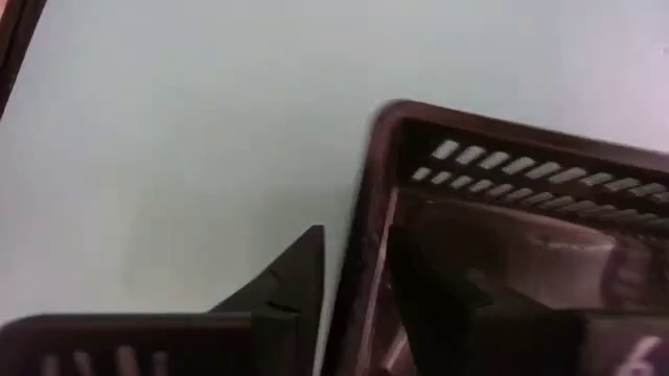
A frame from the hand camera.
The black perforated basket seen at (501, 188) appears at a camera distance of 10.3 centimetres.
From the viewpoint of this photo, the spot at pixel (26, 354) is 3.4 centimetres away.
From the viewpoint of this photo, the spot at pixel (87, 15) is 13.8 centimetres away.
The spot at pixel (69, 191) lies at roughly 13.2 centimetres from the camera.
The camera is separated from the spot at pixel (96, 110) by 13.5 centimetres.
